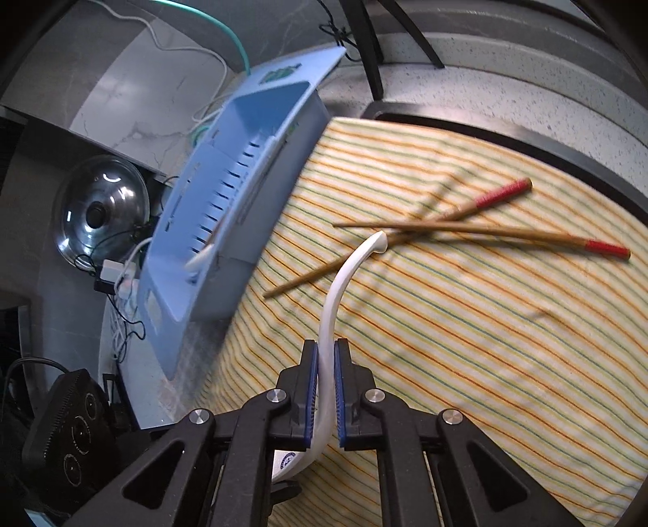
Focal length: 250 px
The camera is separated from the spot at (x=520, y=171) by 4.7 in.
Along the camera's viewing axis, the spot at (x=375, y=157) is 7.1 in out.
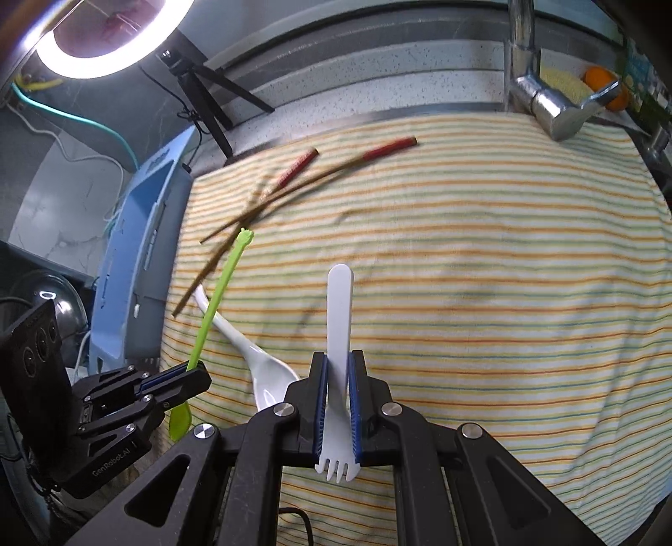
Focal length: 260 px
The camera is separated from the spot at (x=148, y=400) by 4.8 in.
Along the camera's viewing axis, the spot at (x=329, y=128) is 10.6 in out.
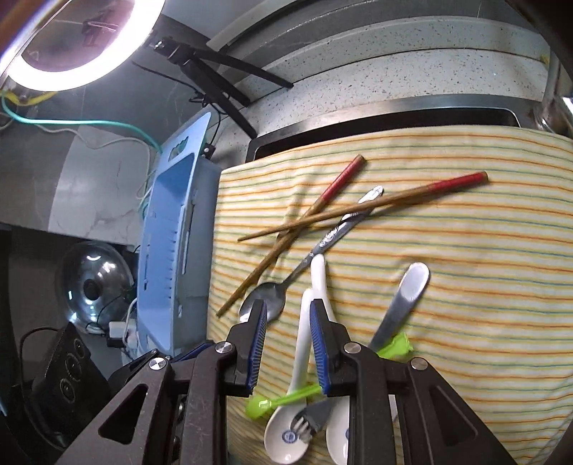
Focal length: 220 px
The camera is separated from the spot at (x=380, y=171) by 5.9 in.
Along the camera's viewing axis, the spot at (x=139, y=268) is 13.1 in out.
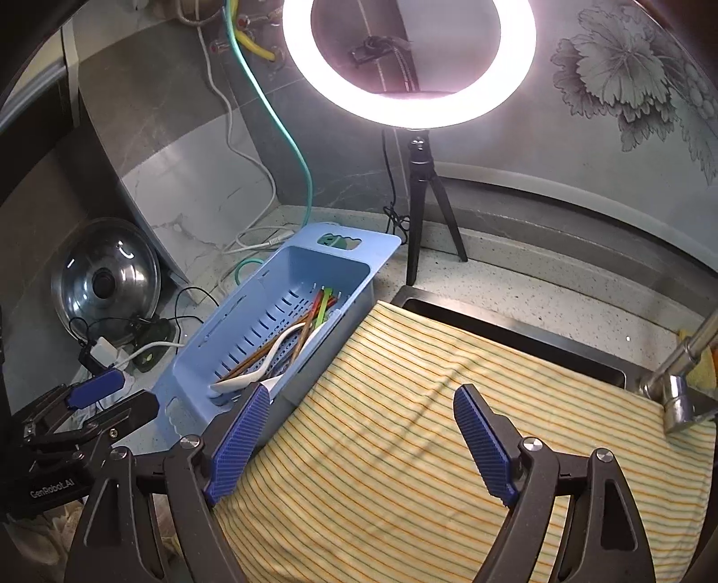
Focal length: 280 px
The camera is separated from the spot at (x=298, y=147) by 18.1 in.
Along the camera's viewing axis, the spot at (x=572, y=463) is 2.2 in out.
